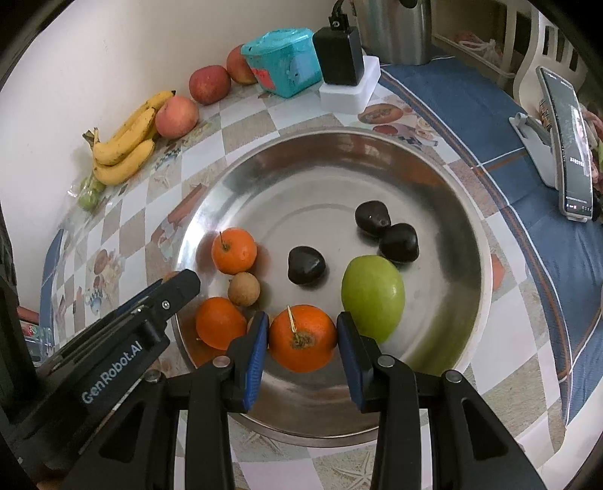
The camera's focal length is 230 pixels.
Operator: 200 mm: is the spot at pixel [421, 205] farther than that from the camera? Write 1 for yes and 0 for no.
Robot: 0
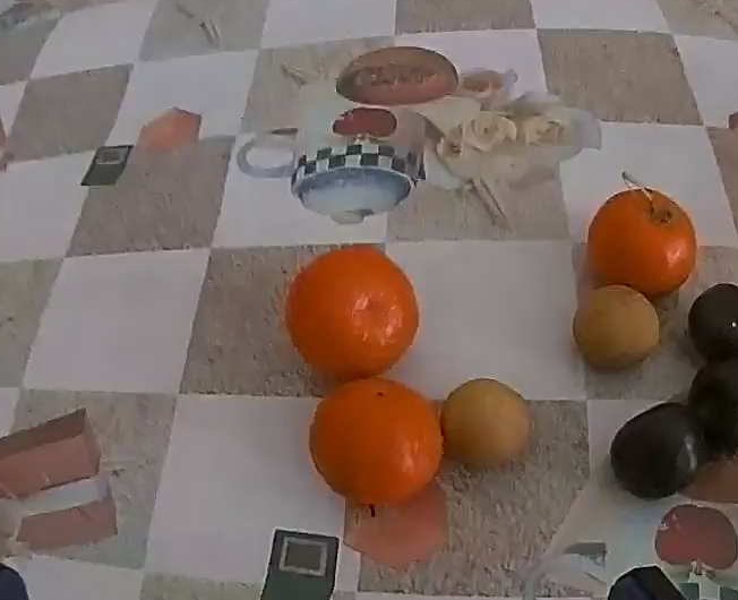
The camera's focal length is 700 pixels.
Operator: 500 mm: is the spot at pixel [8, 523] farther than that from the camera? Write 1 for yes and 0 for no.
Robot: 0
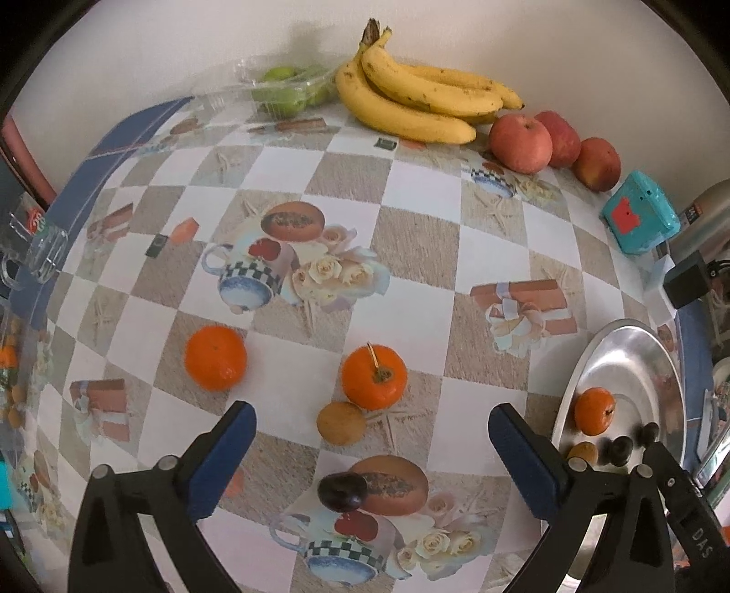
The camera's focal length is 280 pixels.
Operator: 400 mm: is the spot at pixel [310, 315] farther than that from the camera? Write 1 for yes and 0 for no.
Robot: 0
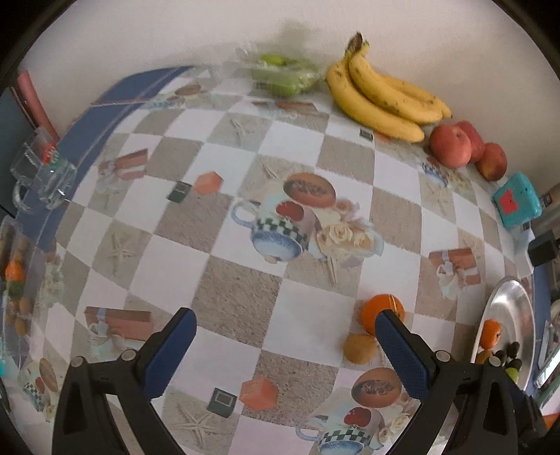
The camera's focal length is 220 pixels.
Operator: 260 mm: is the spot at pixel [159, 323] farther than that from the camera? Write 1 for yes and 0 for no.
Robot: 0
